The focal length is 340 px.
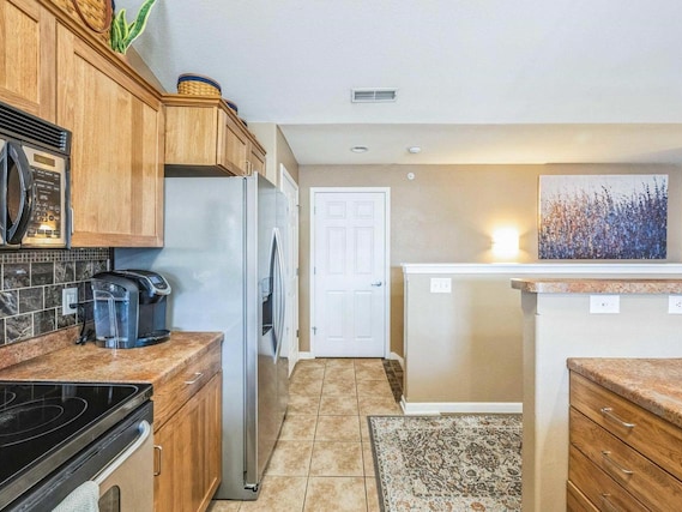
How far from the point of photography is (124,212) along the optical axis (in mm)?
1507

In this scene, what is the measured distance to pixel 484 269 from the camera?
9.28ft

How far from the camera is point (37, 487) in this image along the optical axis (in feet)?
2.37

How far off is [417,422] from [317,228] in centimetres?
249

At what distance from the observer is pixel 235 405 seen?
72.1 inches

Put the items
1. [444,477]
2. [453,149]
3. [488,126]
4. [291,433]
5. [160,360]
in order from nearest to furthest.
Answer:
[160,360] → [444,477] → [291,433] → [488,126] → [453,149]

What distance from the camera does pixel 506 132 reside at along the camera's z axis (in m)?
3.17

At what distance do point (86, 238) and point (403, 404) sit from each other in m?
2.58

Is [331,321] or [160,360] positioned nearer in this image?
[160,360]

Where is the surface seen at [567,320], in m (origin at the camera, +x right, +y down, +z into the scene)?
(0.96, 0.27, 1.44)

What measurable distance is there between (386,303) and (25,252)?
3.50 m

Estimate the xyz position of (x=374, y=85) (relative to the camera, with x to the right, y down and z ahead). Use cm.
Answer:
(23, -115, 231)

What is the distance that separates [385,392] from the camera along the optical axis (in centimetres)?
326

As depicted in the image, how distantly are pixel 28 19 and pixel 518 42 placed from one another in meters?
2.13

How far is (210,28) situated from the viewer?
177 cm

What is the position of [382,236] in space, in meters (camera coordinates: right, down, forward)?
(0.53, -0.24, 4.31)

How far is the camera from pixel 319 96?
246 cm

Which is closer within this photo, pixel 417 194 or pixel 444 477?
pixel 444 477

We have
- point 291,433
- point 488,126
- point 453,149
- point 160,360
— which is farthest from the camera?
point 453,149

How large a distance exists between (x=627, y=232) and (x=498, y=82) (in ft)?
10.9

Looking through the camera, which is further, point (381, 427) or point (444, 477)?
point (381, 427)

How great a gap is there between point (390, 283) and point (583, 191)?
266 centimetres

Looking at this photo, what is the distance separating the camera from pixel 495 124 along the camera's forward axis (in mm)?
2899
